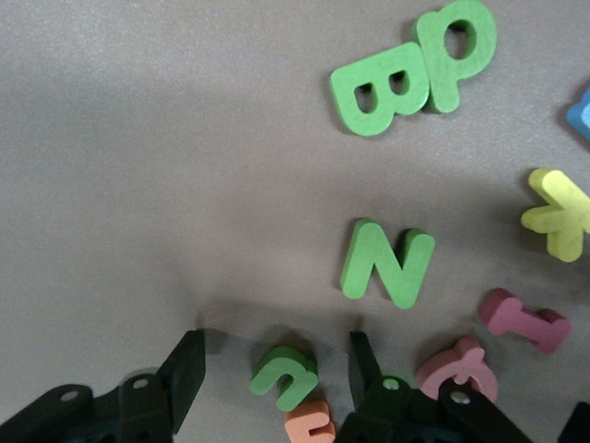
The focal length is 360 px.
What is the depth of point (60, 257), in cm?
14.6
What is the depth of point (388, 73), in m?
0.118
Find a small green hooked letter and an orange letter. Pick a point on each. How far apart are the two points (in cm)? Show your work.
Small green hooked letter: pixel (282, 371), depth ~ 15.0 cm
Orange letter: pixel (309, 425), depth ~ 15.8 cm
Gap across the image ~ 3.0 cm
Depth gap = 15.8 - 15.0 = 0.8 cm
Distance = sqrt(gap across the image**2 + depth gap**2) = sqrt(3.0**2 + 0.8**2) = 3.1 cm
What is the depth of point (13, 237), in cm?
14.3
